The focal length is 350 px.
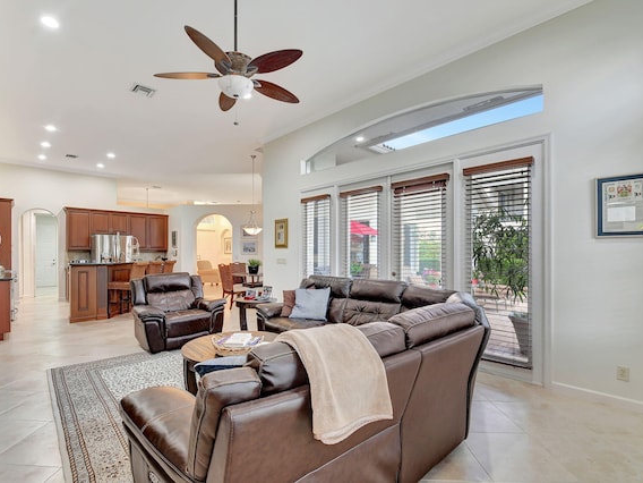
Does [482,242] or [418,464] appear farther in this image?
[482,242]

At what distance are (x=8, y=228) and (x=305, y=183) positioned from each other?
575 cm

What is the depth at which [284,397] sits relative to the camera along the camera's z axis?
111cm

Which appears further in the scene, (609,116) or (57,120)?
(57,120)

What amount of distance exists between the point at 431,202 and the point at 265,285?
3242 millimetres

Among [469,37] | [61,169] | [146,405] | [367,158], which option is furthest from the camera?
[61,169]

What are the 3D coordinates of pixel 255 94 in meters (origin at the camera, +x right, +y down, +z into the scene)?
(-0.88, -1.93, 4.51)

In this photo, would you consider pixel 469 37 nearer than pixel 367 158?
Yes

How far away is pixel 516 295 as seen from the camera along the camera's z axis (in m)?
3.38

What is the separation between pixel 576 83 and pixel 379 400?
10.6 ft

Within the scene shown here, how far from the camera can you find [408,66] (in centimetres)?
394

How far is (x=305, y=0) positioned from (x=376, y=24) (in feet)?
2.35

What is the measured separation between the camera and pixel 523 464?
209 cm

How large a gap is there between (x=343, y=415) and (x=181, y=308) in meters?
4.02

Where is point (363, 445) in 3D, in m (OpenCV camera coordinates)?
(0.17, 0.84, 1.44)

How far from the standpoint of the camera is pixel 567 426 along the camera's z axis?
99.4 inches

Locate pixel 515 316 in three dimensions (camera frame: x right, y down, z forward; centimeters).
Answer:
(184, 72, 338)

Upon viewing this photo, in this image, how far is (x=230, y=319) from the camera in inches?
247

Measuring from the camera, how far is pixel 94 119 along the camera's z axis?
5.16m

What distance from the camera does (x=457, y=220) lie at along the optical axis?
376 centimetres

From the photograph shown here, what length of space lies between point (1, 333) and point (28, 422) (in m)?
3.11

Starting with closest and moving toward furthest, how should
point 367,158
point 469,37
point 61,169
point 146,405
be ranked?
1. point 146,405
2. point 469,37
3. point 367,158
4. point 61,169

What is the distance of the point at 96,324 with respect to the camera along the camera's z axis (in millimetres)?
5688
